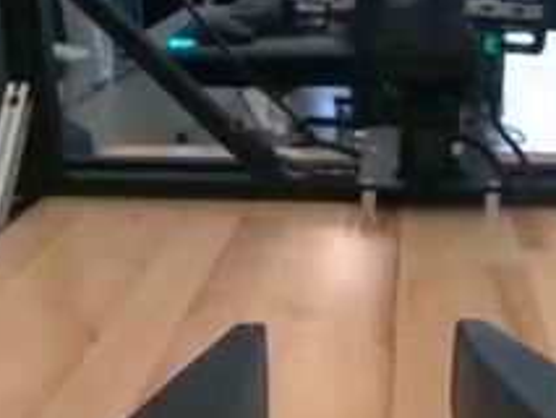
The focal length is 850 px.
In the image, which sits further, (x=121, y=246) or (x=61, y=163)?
(x=61, y=163)

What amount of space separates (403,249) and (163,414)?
594 millimetres

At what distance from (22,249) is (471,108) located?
41.3 cm

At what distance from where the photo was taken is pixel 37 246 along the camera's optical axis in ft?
2.260

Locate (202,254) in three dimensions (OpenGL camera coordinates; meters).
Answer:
(-0.058, -0.035, -0.660)

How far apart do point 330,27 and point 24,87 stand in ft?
1.015

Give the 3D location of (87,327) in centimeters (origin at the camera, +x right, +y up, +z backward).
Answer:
(-12.3, -7.7, -54.8)

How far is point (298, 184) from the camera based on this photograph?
772mm

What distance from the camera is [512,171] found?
0.767 m

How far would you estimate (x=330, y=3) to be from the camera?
597 mm

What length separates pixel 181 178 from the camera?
2.612 ft

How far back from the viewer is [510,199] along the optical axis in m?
0.746

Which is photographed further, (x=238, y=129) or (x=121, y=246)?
(x=238, y=129)

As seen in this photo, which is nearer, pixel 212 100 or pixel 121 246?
pixel 121 246

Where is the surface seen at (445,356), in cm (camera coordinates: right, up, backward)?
(9.8, -8.7, -49.8)

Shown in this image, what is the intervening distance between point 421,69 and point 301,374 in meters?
0.329

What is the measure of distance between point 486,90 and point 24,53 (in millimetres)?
412

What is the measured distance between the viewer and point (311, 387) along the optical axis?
471mm

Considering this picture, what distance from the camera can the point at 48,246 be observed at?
0.688m

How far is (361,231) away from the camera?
700 mm

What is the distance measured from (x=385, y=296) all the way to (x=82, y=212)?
31.5cm
